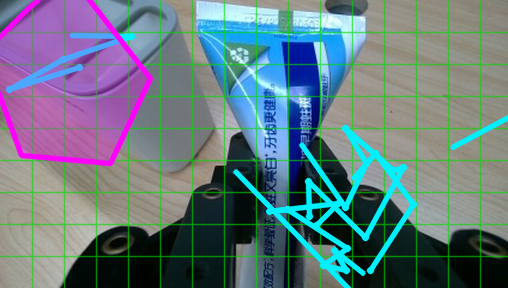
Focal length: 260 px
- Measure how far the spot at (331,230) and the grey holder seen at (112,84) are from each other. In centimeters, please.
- about 11.7 centimeters
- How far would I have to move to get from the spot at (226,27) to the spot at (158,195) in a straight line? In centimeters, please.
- about 17.7 centimeters
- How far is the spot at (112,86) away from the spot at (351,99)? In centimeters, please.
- about 20.0 centimeters
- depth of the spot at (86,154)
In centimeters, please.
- about 24.6 centimeters
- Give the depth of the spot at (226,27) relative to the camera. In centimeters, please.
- about 7.7 centimeters
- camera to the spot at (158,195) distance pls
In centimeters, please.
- about 21.9 centimeters
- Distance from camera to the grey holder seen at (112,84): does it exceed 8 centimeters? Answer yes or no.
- yes
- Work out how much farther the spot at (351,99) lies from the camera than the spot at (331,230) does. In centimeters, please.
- about 16.6 centimeters
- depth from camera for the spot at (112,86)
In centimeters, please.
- about 12.6 centimeters
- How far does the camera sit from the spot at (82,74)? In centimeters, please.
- about 14.4 centimeters
